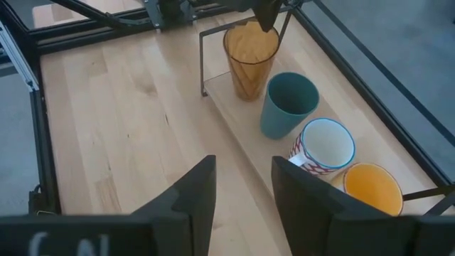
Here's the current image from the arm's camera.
(1) From the camera's view, which way should the green cup be slid if it is meant to get closer to the orange-inside mug sideways: right or left?
Solution: Right.
(2) Is the strip of image to the left of the orange-inside mug wider than the strip to its right?
Solution: Yes.
(3) If this photo were rotated 180 degrees, which would then sit nearer the bottom edge, the orange-inside mug or the green cup?
Solution: The green cup.
